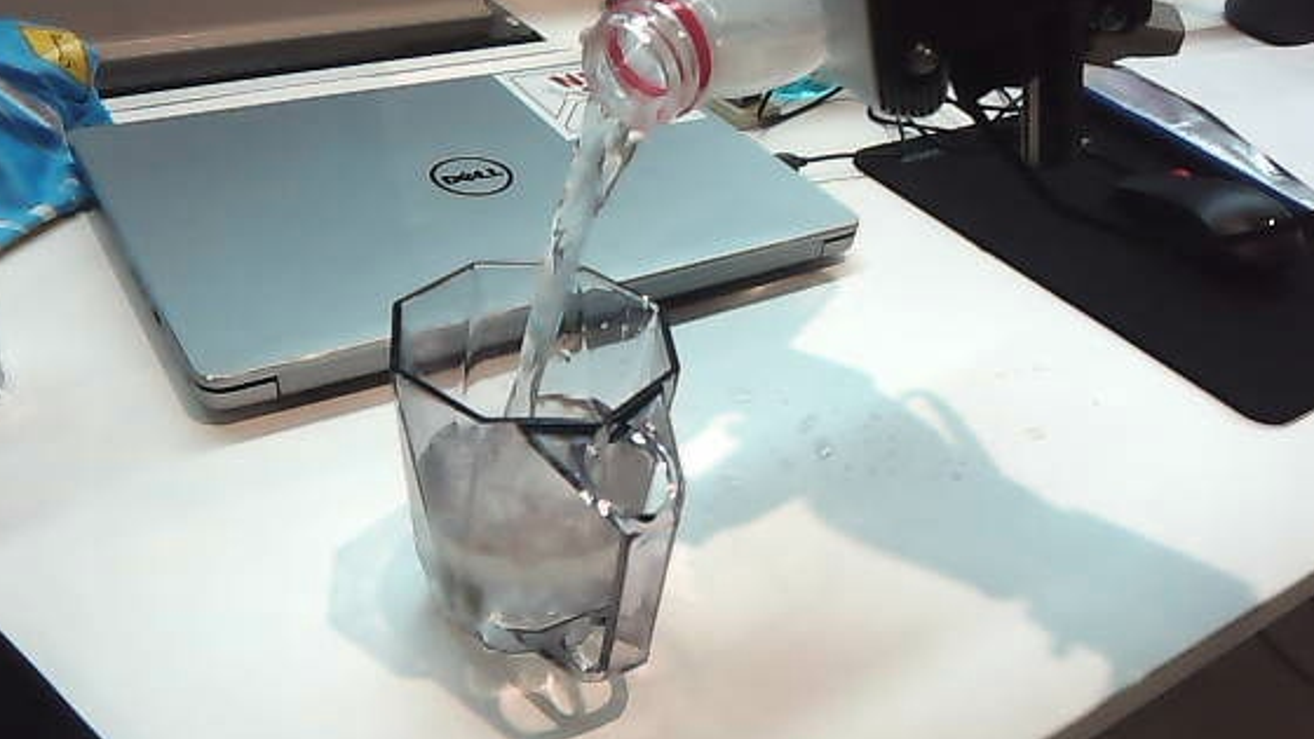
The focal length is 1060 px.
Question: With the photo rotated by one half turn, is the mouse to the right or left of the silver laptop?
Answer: left

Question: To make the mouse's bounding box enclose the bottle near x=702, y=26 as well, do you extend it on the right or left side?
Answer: left

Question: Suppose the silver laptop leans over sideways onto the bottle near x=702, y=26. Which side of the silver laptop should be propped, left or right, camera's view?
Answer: right

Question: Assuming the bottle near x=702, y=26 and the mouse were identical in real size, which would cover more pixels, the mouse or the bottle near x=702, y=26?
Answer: the bottle

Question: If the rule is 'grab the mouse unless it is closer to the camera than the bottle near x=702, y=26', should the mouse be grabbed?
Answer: yes

